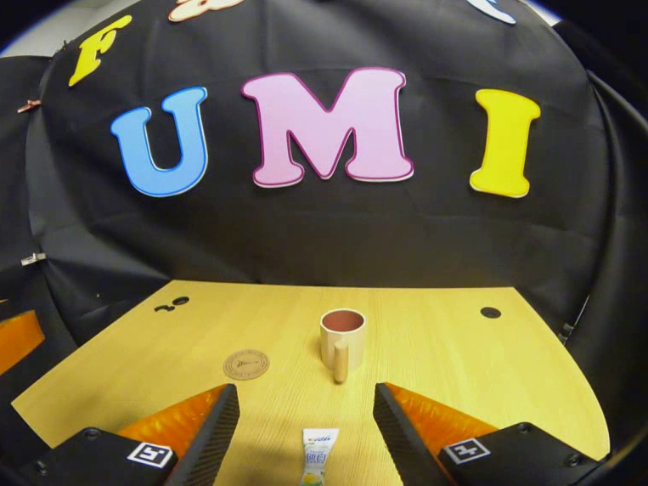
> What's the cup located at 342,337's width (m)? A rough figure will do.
about 0.07 m
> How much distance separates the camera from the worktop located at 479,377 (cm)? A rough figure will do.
about 36 cm
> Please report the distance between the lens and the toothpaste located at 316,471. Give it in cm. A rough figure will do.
about 25 cm
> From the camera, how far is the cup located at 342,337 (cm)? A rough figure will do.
about 41 cm
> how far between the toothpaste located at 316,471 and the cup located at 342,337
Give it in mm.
about 233 mm
